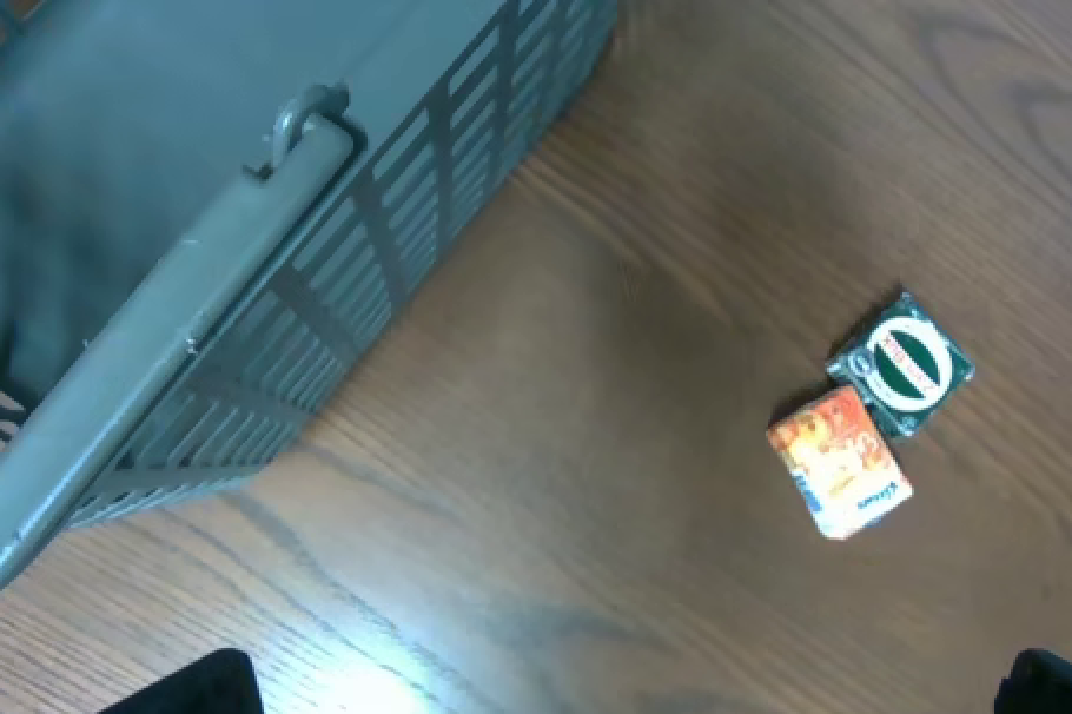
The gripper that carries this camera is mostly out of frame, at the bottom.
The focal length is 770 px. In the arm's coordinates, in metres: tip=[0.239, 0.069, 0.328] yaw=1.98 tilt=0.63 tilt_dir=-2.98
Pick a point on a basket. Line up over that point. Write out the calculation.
Basket: pixel (64, 333)
Spot straight below the gripper: (513, 573)
Error right in the picture ≈ -0.242 m
Error up in the picture ≈ 0.126 m
Picture right, in the arm's axes = (cos(yaw), sin(yaw)) = (cos(1.98), sin(1.98)) = (-0.398, 0.917)
Picture up, in the arm's axes = (-sin(yaw), cos(yaw)) = (-0.917, -0.398)
Move = error right · picture right + error up · picture up = -0.242 · (-0.398, 0.917) + 0.126 · (-0.917, -0.398) = (-0.019, -0.272) m
New position = tip + move = (0.239, 0.069) + (-0.019, -0.272) = (0.220, -0.203) m
Distance to move = √((-0.019)² + (-0.272)²) = 0.273 m
Lined up before moving (within 0.02 m)? 0.273 ≥ 0.02, so no
